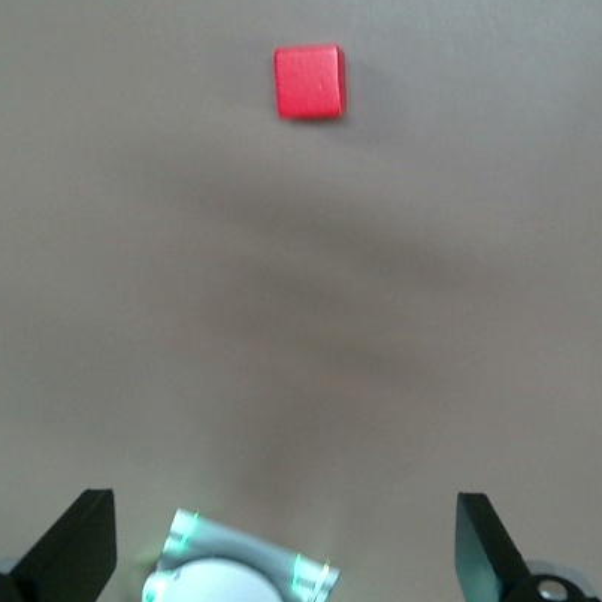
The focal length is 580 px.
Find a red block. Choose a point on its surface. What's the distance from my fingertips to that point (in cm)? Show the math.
Where the fingertips would meet: pixel (287, 504), depth ≈ 16.4 cm
Red block: pixel (308, 70), depth ≈ 42.2 cm
Ahead = object depth − fingertip depth = 42.2 − 16.4 = 25.8 cm
Right of the fingertips ≈ -0.1 cm
Down from the fingertips ≈ -21.9 cm
Total distance = √(ahead² + right² + down²) = √(25.8² + (-0.1)² + (-21.9)²) = 33.8 cm
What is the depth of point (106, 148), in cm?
50.3
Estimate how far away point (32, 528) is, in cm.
66.6
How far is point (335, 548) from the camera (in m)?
0.630
